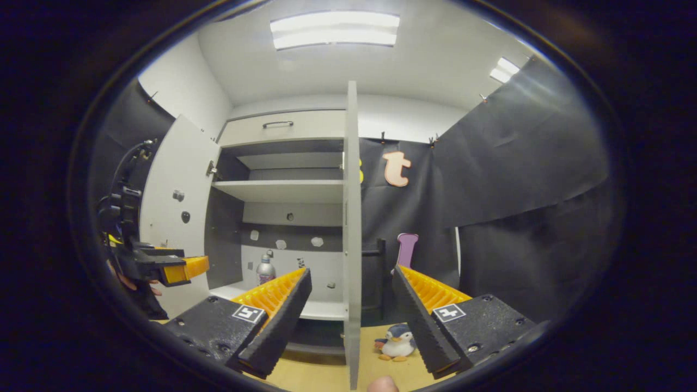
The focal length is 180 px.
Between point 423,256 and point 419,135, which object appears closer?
point 423,256

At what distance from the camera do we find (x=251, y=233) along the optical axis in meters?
0.713

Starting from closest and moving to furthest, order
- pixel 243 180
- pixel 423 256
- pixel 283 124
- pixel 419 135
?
1. pixel 283 124
2. pixel 243 180
3. pixel 423 256
4. pixel 419 135

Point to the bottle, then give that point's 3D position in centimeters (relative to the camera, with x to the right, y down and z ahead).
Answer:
(265, 270), at (-26.3, 25.3, 46.5)

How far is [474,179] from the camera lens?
2.568 ft

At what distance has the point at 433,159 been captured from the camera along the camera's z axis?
3.955ft

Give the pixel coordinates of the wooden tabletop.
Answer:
[321, 375]

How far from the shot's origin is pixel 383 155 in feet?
3.932

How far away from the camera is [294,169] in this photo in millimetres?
772

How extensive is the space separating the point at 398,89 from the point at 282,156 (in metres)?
1.777

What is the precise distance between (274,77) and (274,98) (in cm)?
35.5

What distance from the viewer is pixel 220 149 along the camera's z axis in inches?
19.13

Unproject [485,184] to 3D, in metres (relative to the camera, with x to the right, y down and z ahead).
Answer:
(0.709, -0.088, 0.697)

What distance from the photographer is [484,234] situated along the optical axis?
69.3 cm

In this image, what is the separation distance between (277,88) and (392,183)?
1.641 metres

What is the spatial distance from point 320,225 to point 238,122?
62.9 cm

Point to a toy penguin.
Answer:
(397,343)

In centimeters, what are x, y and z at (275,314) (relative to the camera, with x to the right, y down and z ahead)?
(-4.1, 7.3, 7.1)

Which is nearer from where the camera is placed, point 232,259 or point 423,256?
point 232,259

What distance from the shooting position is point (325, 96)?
5.236ft
